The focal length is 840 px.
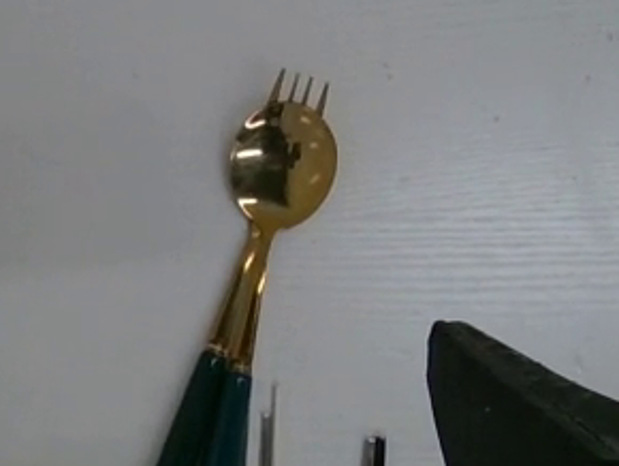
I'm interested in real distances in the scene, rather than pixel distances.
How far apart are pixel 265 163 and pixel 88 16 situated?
3.79 inches

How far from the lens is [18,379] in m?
0.307

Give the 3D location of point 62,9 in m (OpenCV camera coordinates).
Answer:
(-0.100, -0.090, 0.330)

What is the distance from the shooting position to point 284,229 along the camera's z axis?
12.74 inches

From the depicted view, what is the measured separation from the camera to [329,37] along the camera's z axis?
33.7 cm

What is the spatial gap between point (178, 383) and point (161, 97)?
11.2 centimetres

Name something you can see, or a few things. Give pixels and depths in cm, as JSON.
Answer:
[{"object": "spoon", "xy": [278, 165], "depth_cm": 31.5}]

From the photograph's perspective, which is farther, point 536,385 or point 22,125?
point 22,125

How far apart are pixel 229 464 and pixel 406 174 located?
0.424 feet

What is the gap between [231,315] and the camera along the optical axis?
313 millimetres

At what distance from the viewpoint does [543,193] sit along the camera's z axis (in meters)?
0.334

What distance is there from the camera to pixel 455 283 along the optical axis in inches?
12.84

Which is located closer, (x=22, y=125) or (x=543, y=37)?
(x=22, y=125)

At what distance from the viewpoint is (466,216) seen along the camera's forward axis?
33.0 centimetres

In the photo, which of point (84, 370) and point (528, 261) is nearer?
point (84, 370)

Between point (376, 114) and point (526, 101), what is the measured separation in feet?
0.192

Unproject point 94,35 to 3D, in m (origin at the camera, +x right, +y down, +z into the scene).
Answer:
(-0.086, -0.079, 0.330)

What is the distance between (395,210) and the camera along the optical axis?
12.94 inches
